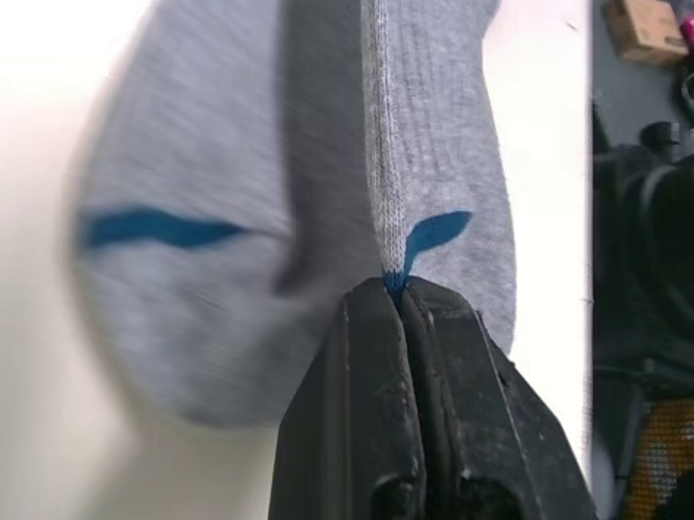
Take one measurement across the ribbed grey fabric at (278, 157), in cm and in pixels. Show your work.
True span: about 8.9 cm
Edge pixels: (90, 157), (498, 157)
Span in pixels = 498 - 90 = 408 px
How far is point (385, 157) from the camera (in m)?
0.103
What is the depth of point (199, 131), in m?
0.120
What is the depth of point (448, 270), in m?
0.116
